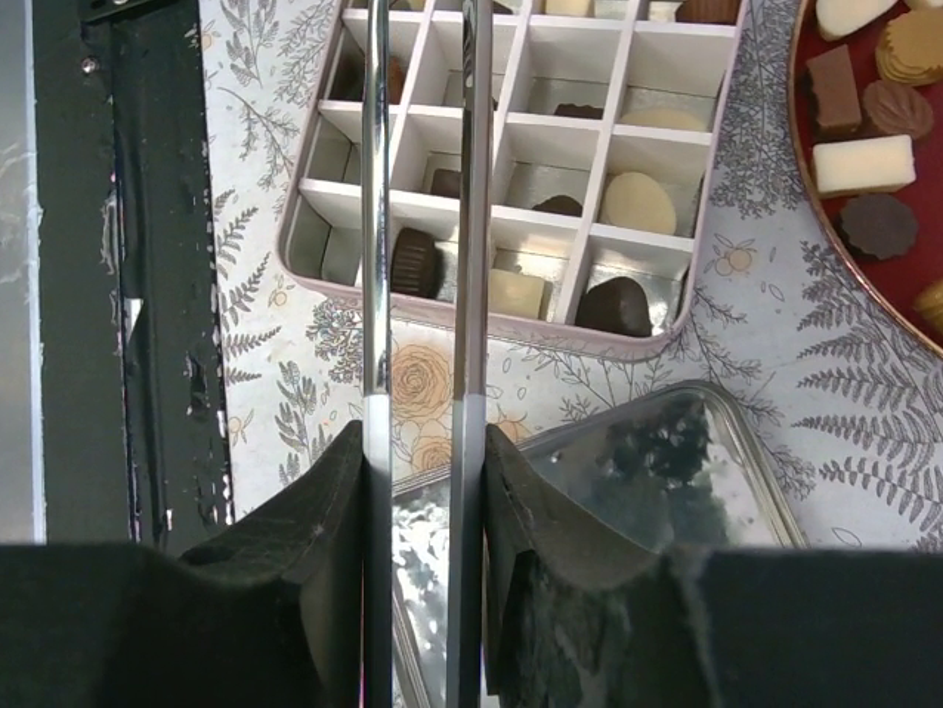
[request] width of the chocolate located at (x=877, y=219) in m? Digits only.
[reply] 0.031
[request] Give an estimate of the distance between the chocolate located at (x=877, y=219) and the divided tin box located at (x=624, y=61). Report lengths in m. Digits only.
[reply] 0.123
